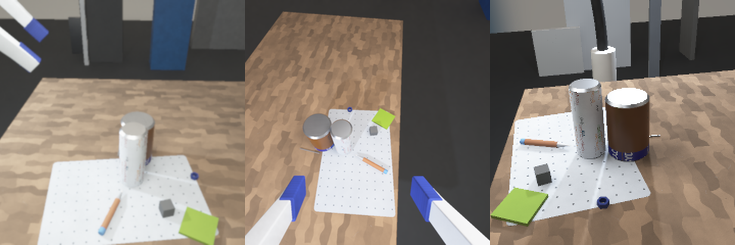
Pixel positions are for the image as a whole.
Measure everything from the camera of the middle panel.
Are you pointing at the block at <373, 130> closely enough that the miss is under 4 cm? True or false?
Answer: false
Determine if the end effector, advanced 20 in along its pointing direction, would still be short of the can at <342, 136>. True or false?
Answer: false
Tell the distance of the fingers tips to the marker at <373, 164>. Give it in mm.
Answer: 304 mm
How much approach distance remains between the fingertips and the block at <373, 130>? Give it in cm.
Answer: 32.7 cm
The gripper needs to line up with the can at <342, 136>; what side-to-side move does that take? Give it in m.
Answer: left: 0.022 m
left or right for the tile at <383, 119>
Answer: right
